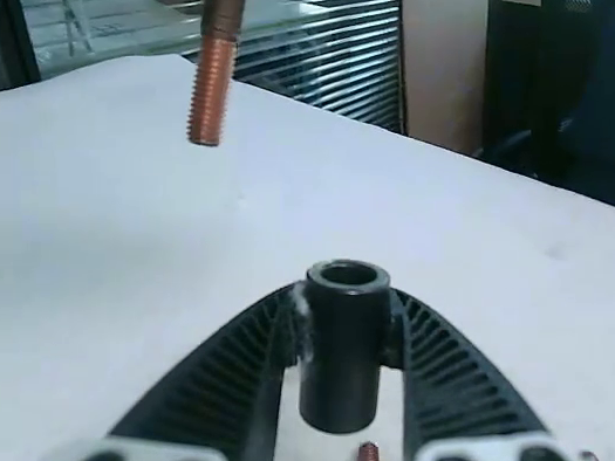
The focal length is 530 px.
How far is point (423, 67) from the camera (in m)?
1.341
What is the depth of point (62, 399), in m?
0.259
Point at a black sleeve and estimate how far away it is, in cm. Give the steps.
Pixel: (342, 360)
Endpoints: (317, 428), (351, 259)
Size in the image = sqrt((351 - 317)^2 + (428 - 259)^2) = 172 px
Actual size ≈ 4.1 cm
Distance from the camera = focal length * actual size / size in the image = 530 * 4.1 / 172 = 12.6 cm
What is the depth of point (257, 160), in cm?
48.9
